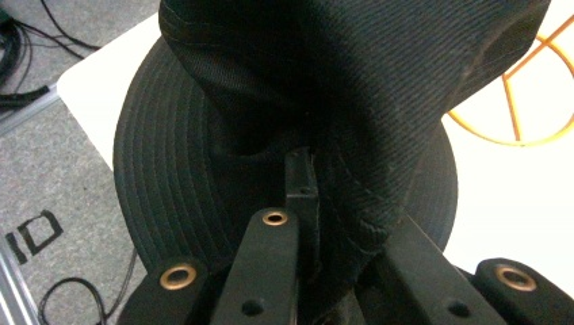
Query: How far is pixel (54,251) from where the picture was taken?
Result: 0.904 meters.
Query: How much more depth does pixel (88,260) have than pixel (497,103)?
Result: 0.581 meters.
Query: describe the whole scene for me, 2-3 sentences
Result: A black gripper is reaching in from the bottom of the frame over a black fabric hat with a stitched brim, which sits on a white surface. An orange cable loops across the surface on the right. On the left there's grey carpet with some black cables on it.
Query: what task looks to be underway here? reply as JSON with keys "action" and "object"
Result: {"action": "grasping", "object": "black hat"}
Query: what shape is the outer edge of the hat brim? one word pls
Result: Round
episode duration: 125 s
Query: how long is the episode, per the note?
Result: 125 s
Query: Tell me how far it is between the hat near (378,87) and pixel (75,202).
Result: 1.151 meters.
